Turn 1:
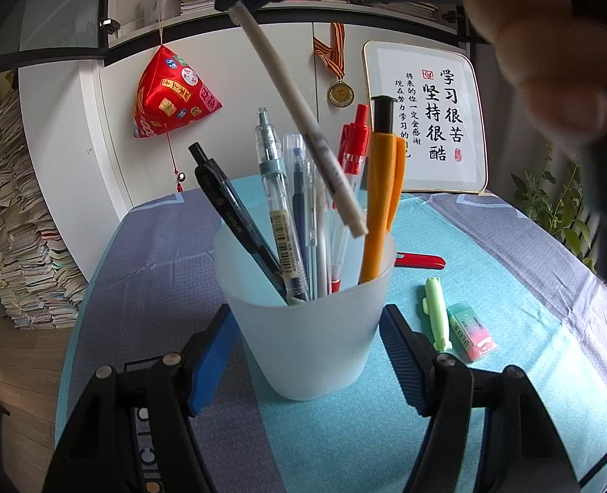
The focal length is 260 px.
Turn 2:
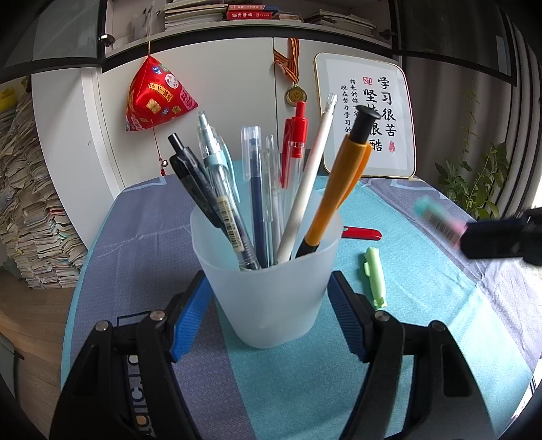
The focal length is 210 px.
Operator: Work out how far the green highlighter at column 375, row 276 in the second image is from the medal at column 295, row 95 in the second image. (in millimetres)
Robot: Approx. 565 mm
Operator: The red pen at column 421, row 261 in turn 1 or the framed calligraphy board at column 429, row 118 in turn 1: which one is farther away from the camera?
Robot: The framed calligraphy board
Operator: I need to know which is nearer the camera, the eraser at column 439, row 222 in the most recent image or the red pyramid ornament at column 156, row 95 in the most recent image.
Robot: The eraser
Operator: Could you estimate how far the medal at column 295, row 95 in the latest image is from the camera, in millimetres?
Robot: Approx. 535 mm
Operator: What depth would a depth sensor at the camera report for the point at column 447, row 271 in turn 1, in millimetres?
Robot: Approx. 205 mm
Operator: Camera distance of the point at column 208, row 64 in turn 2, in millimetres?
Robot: Approx. 421 mm
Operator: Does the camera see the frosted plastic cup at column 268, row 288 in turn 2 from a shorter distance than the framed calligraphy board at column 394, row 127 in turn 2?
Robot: Yes
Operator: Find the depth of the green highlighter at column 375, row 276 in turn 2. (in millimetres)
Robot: Approx. 161 mm
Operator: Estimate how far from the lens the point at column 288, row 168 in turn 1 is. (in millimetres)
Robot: Approx. 113 mm
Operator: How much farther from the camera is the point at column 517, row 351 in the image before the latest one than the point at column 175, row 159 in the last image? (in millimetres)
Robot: 36 mm
